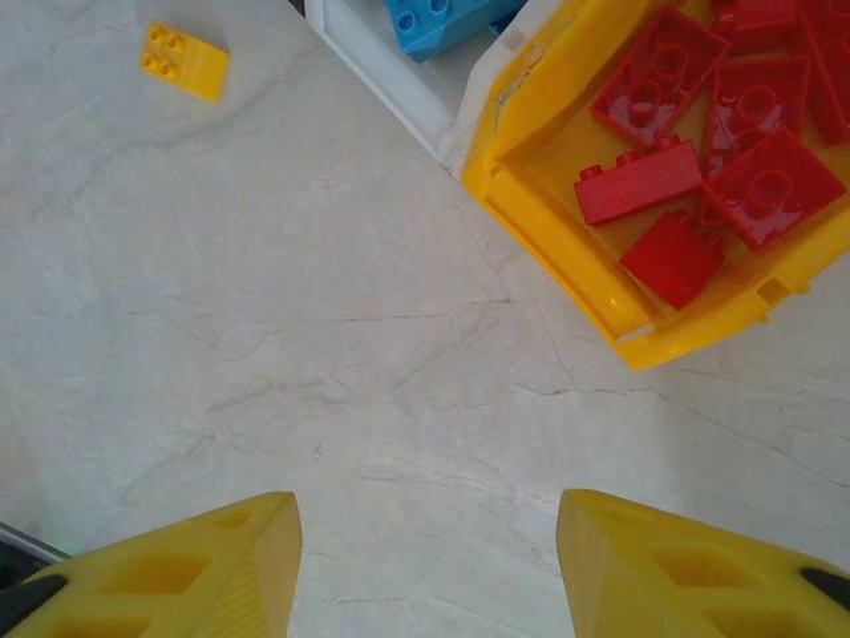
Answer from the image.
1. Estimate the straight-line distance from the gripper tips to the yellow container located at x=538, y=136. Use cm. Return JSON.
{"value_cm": 19.5}
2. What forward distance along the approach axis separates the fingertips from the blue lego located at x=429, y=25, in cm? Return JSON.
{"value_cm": 19.6}
